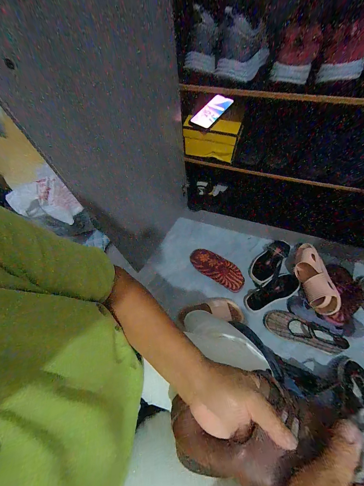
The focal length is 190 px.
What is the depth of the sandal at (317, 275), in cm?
68.0
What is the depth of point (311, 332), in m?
0.608
